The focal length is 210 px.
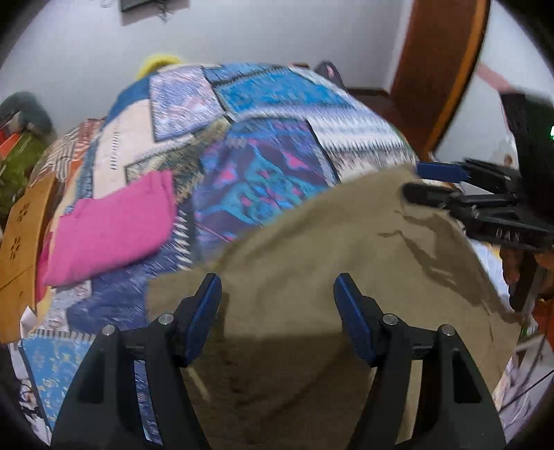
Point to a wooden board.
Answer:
[21, 239]

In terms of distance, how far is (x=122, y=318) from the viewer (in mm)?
163

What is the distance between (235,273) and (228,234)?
0.253 ft

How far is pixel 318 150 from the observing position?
30.4 cm

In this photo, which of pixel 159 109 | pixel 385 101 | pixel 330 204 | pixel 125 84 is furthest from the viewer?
pixel 385 101

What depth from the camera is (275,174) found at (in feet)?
0.871

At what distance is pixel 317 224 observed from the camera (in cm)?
19.9

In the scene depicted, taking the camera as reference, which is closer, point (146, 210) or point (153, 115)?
point (146, 210)

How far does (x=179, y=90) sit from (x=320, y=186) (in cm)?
46.3

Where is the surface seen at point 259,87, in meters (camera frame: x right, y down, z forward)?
(-0.044, -0.327, 0.438)

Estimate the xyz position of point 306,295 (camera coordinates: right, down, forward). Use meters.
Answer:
(0.020, 0.051, 0.144)

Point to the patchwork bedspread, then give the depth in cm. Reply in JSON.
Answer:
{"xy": [270, 145], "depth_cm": 28.2}

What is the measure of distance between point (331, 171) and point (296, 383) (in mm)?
264

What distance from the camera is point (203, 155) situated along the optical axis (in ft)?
0.963

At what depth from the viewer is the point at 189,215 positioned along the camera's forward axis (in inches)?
8.98

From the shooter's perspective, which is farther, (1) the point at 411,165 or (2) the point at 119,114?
(2) the point at 119,114

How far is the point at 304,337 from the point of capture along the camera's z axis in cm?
12.3

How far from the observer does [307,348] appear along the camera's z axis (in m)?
0.118

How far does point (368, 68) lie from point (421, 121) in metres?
0.732
